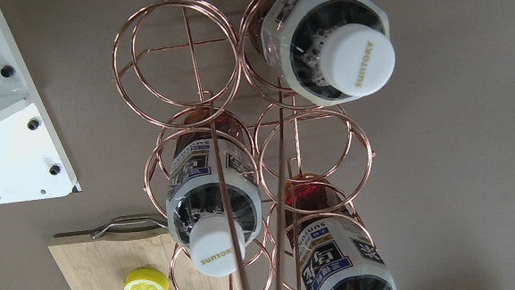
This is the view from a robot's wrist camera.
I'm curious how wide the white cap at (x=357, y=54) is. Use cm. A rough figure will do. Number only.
4
